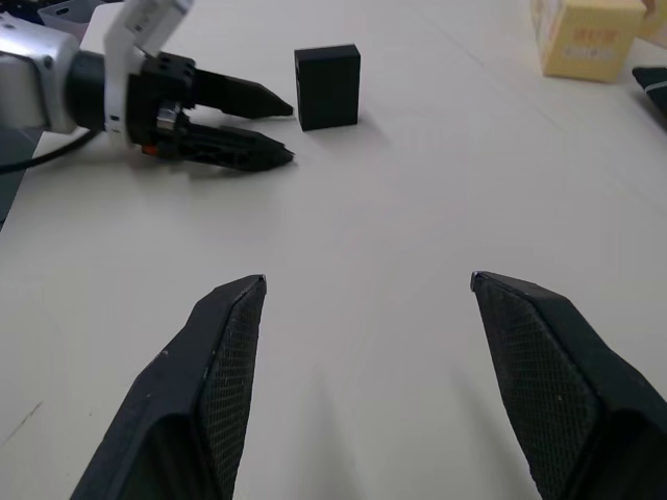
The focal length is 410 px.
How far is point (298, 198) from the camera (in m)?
0.275
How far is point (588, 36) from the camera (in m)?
0.348
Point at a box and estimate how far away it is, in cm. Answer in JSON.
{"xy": [328, 86], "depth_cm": 30.7}
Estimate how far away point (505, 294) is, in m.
0.085
